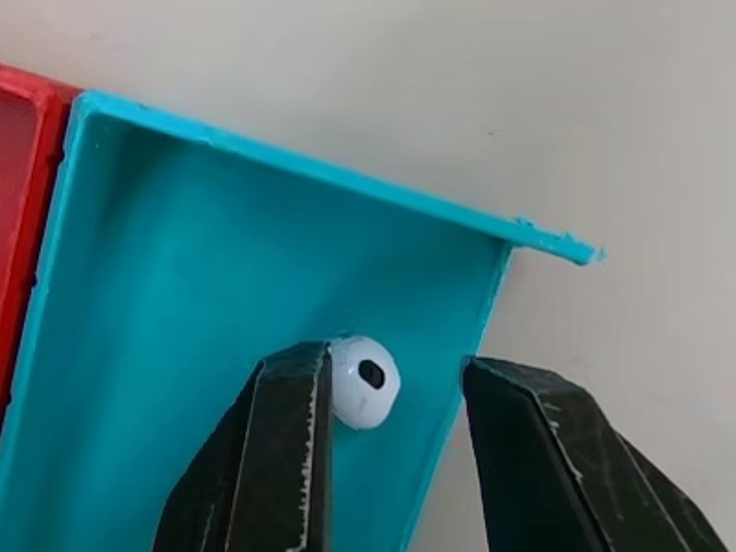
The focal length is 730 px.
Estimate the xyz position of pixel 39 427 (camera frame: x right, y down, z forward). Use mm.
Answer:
(-47, 22, 101)

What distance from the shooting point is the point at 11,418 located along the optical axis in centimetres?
9.3

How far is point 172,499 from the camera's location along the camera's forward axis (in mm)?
67

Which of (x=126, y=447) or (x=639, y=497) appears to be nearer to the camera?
(x=639, y=497)

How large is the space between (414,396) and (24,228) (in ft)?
0.203

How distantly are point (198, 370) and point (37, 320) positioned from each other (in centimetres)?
2.9

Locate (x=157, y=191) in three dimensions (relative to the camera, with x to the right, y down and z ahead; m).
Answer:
(-0.030, -0.012, 0.105)

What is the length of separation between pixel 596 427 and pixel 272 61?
0.070 meters

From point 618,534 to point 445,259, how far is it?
56 millimetres

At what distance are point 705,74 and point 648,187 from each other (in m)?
0.021

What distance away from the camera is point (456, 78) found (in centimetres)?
11.6

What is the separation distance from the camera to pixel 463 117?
117 mm

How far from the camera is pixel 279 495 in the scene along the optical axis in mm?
63

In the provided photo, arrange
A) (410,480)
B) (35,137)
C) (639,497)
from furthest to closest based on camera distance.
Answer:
(410,480)
(35,137)
(639,497)

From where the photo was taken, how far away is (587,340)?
4.95 inches

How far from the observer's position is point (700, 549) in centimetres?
6.3

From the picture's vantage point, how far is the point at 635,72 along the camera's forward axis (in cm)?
12.2

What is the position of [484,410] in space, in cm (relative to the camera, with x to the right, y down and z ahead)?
(1.4, 1.7, 9.0)

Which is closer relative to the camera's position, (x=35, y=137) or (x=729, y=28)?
(x=35, y=137)

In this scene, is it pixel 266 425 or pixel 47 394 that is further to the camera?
pixel 47 394

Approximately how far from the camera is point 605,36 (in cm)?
12.0

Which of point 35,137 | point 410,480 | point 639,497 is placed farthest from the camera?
point 410,480

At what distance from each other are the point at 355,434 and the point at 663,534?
0.190ft
